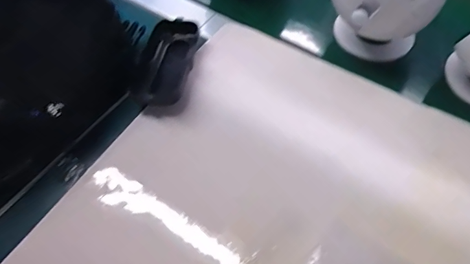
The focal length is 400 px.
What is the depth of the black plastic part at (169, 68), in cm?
42.2
